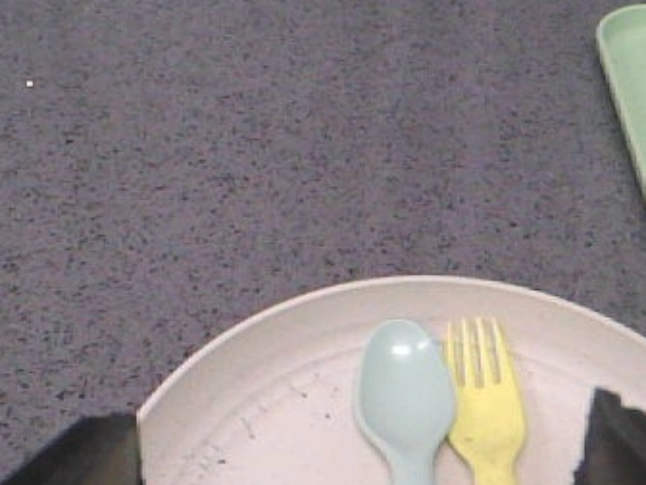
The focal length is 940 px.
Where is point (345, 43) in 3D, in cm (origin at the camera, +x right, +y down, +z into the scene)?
(1.2, -10.4, 49.5)

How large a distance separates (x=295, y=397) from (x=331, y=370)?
0.053ft

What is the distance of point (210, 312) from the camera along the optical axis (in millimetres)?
353

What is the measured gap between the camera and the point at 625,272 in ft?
1.193

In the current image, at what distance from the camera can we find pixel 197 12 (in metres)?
0.521

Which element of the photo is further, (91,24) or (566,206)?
(91,24)

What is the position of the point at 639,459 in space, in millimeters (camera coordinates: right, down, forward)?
(33, 23, 98)

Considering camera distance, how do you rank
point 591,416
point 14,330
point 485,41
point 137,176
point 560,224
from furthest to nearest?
1. point 485,41
2. point 137,176
3. point 560,224
4. point 14,330
5. point 591,416

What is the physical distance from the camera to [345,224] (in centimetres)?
38.8

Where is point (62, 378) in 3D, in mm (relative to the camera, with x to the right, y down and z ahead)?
(-90, 47, 331)

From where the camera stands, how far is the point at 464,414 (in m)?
0.306

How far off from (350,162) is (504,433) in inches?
6.30

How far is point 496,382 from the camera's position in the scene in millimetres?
313

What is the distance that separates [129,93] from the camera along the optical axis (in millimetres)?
462

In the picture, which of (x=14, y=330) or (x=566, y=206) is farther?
(x=566, y=206)

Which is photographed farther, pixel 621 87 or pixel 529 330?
pixel 621 87

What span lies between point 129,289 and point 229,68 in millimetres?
159

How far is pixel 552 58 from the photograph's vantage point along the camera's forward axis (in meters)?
0.481

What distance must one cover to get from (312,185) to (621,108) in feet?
0.474

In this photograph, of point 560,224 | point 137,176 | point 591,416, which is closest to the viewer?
point 591,416

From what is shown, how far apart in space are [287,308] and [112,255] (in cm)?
9.5

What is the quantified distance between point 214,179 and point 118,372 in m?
0.109

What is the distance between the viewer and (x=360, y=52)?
0.488 m
